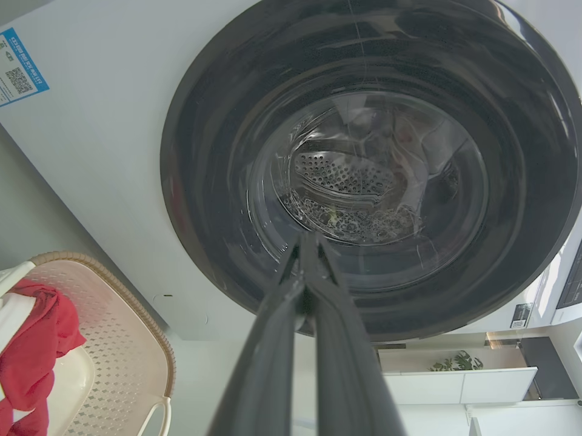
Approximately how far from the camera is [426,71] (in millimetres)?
277

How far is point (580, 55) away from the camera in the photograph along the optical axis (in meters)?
0.252

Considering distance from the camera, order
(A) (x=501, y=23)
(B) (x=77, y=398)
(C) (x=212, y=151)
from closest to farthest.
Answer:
(A) (x=501, y=23) → (C) (x=212, y=151) → (B) (x=77, y=398)

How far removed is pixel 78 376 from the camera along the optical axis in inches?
18.81

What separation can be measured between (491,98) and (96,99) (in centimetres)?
42.6

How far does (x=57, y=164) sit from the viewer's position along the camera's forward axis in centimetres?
41.8

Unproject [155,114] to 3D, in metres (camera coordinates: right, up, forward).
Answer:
(-0.156, 0.120, 0.350)

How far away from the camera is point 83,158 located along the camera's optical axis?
405mm

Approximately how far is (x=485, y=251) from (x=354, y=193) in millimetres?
184

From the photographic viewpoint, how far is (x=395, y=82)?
0.292m

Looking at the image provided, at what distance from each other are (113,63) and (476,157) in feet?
1.337

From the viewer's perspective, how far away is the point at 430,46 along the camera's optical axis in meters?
0.262

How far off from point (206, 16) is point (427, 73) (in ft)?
0.719

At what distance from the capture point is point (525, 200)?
307mm

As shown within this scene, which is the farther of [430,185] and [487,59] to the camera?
[430,185]

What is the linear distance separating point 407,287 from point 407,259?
4.6 centimetres

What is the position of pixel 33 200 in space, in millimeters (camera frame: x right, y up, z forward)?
(-385, 26, 443)

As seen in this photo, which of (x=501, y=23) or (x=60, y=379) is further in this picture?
(x=60, y=379)

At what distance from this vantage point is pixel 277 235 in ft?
1.450

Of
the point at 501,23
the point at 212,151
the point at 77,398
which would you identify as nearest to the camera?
the point at 501,23

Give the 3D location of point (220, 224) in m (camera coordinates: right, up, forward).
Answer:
(-0.092, -0.009, 0.395)

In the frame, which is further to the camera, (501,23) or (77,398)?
(77,398)

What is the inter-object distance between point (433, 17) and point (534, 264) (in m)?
0.308
